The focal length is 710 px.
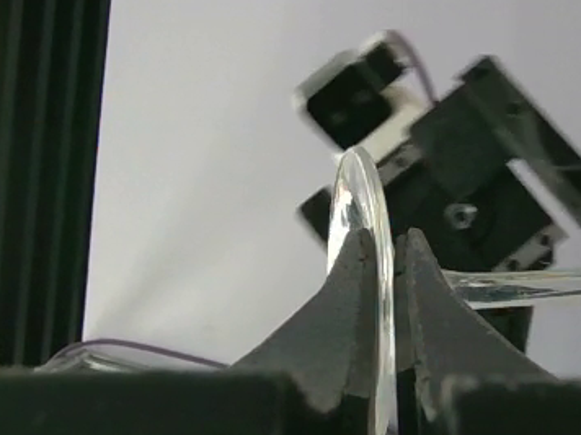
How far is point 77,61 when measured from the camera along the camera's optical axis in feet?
8.632

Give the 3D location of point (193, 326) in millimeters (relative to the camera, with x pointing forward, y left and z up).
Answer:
(1012, 128, -148)

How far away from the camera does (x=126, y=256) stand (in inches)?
40.37

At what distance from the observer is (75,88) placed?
266.8cm

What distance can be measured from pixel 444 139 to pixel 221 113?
0.611 meters

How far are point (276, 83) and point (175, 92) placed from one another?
14.2 cm

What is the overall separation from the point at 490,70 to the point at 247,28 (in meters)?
0.606

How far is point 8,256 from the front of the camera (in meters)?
2.568

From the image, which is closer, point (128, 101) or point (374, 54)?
point (374, 54)

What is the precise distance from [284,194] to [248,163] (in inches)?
2.44

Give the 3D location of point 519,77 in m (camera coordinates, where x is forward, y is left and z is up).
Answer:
(0.788, -0.268, 0.164)

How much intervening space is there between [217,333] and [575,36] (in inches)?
23.79

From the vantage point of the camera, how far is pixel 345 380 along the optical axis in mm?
75

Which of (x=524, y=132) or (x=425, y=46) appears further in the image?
(x=425, y=46)

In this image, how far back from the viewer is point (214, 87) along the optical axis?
926 millimetres

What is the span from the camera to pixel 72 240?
2849mm

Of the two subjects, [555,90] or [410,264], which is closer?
[410,264]

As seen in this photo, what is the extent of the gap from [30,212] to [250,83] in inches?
74.61

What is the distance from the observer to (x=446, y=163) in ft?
1.151

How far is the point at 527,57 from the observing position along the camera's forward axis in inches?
30.72

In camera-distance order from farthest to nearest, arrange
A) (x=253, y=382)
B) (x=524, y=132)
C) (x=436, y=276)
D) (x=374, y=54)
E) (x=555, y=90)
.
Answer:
1. (x=555, y=90)
2. (x=374, y=54)
3. (x=524, y=132)
4. (x=436, y=276)
5. (x=253, y=382)

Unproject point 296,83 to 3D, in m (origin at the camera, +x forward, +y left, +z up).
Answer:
(0.886, -0.009, 0.169)

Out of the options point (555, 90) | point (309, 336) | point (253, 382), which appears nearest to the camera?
point (253, 382)
